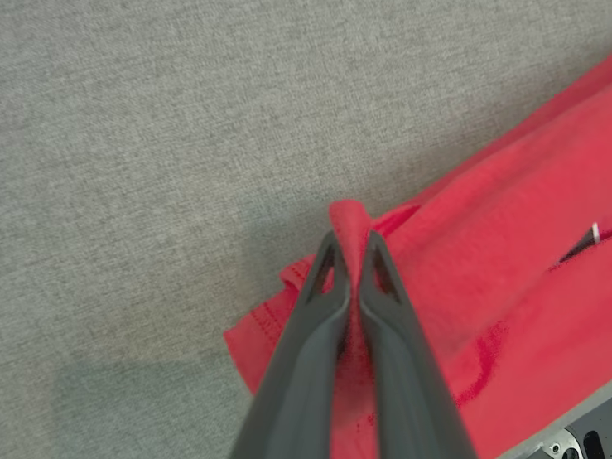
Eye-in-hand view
Estimate how far from the lens point <260, 146> is. Roughly is fine. Reply in plain English.
The distance from the camera to point <260, 146> comes out to 154 mm.
Please tell me the depth of point <257, 322> as seen from the camera. Roughly is fine. Reply in plain English.
The range from the camera to point <257, 322> is 151 mm.
Say the depth of point <206, 161>. Roughly is fine. Reply in plain English.
The distance from the camera to point <206, 161> comes out to 151 mm.
For this photo, is point <496, 109> or point <59, 162> closer to the camera? Reply in plain English.
Between point <59, 162> and point <496, 109>, the nearer to the camera turns out to be point <59, 162>.
How far apart, point to point, are point <260, 146> and point <257, 322>? Roughly is fine. Reply in plain English.
Going straight from point <260, 146> to point <257, 322> covers 66 mm.
What is the depth value of point <546, 210>? Roughly is fine. Reply in plain English.
Relative to the camera, point <546, 210> sits at a depth of 139 mm.
